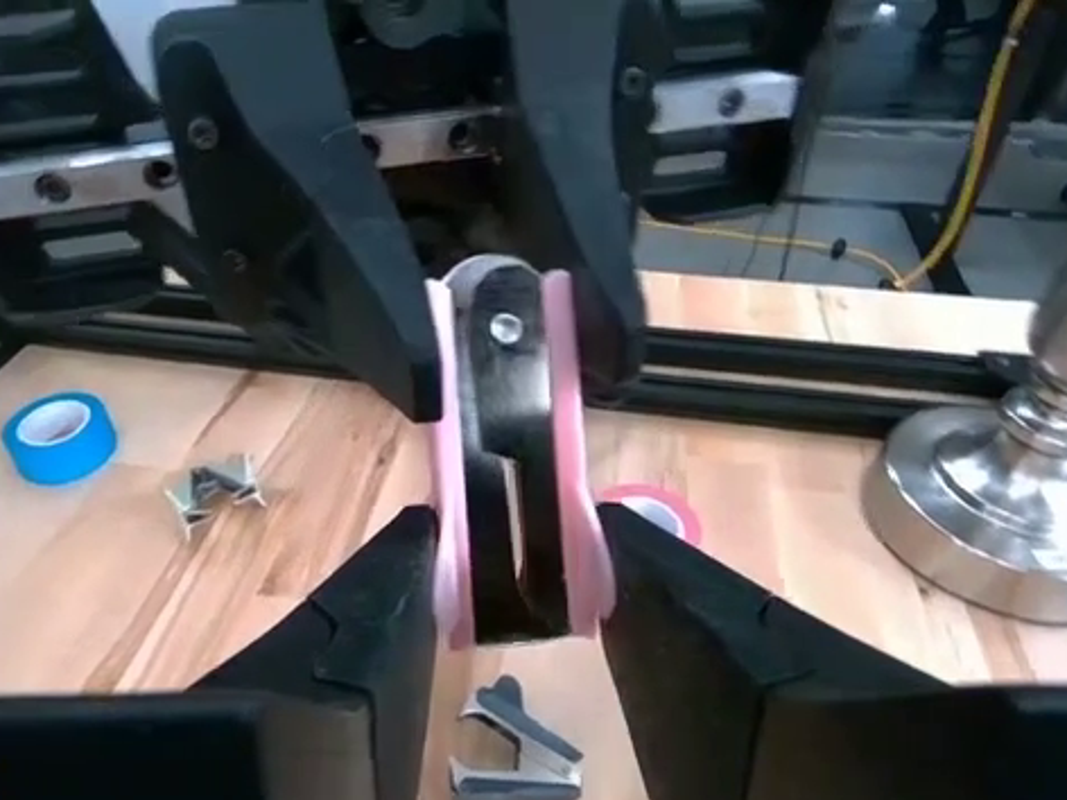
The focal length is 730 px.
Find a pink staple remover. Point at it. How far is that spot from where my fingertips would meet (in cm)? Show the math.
Where the fingertips would meet: pixel (524, 530), depth: about 10.9 cm
Pink staple remover: pixel (509, 441), depth: about 10.8 cm
Forward = object depth - fingertip depth = 10.8 - 10.9 = -0.1 cm
Right of the fingertips: about -0.2 cm
Down from the fingertips: about -1.3 cm
Distance = sqrt(forward^2 + right^2 + down^2) = sqrt((-0.1)^2 + (-0.2)^2 + (-1.3)^2) = 1.3 cm
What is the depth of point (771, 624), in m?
0.068
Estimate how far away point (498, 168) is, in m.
0.151
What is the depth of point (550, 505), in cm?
10.6
